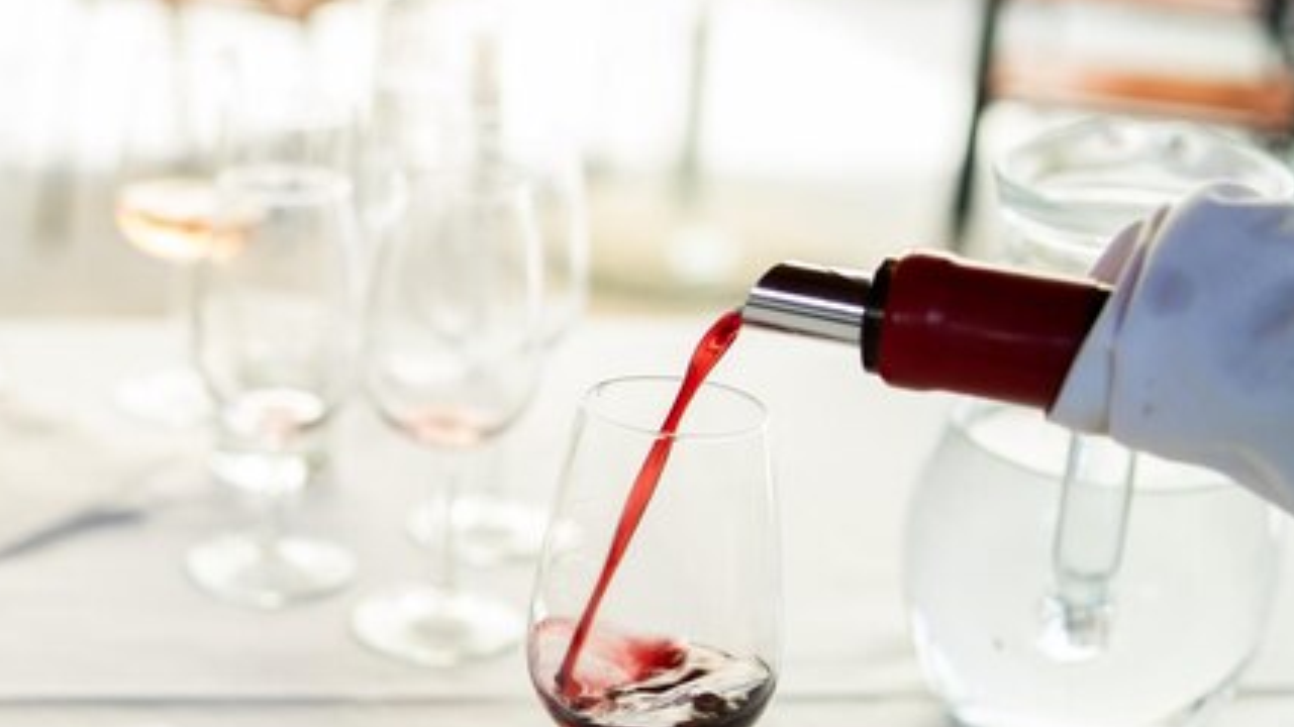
Q: Q: distance between the glass pitcher at pixel (1089, 522) and the wine glass at pixel (650, 677)?
a) 18.4 centimetres b) 4.7 centimetres c) 2.4 centimetres d) 9.3 centimetres
A: a) 18.4 centimetres
Q: How far does the glass pitcher lie from the point of view of this shot?
a) 231.4 centimetres b) 71.4 centimetres c) 156.3 centimetres d) 105.7 centimetres
A: d) 105.7 centimetres
Q: depth of the glass of white wine at pixel (183, 249)
a) 222.2 centimetres b) 146.5 centimetres
A: b) 146.5 centimetres
Q: Please identify which of the wine glass at pixel (650, 677) and point (428, 213) is nearest the camera.
a) point (428, 213) b) the wine glass at pixel (650, 677)
A: b) the wine glass at pixel (650, 677)
Q: The wine bottle closer than point (1040, 228)?
a) No b) Yes
A: b) Yes
Q: What's the z-distance of point (192, 449) from the camera?
a) 64.8 centimetres b) 135.1 centimetres
A: b) 135.1 centimetres
